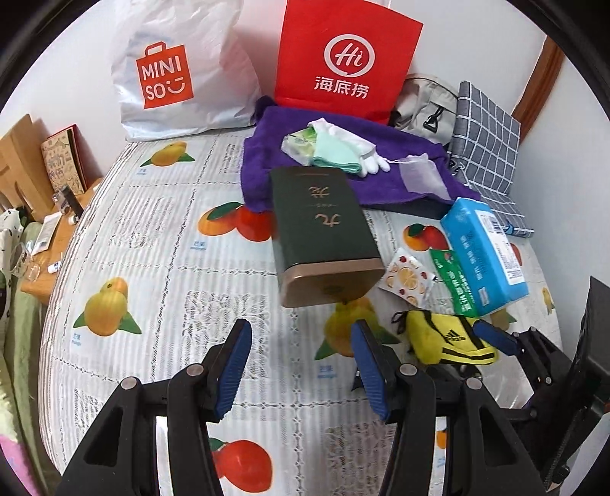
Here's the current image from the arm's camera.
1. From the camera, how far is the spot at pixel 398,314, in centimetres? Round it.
approx. 22 centimeters
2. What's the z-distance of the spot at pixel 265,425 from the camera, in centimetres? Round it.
approx. 15 centimeters
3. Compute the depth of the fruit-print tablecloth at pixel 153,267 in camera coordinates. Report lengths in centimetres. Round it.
approx. 20 centimeters
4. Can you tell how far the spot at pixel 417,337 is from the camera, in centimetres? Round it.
approx. 18 centimeters
